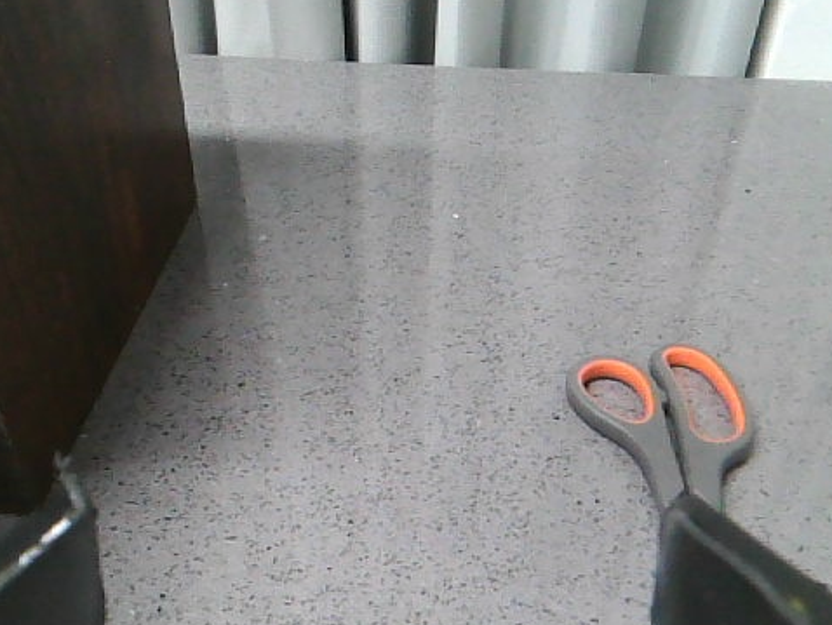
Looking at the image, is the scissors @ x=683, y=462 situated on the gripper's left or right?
Right.
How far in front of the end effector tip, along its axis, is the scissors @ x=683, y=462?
21.1 centimeters.
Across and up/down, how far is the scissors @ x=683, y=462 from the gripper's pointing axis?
Right by 12.4 centimeters, down by 10.7 centimeters.
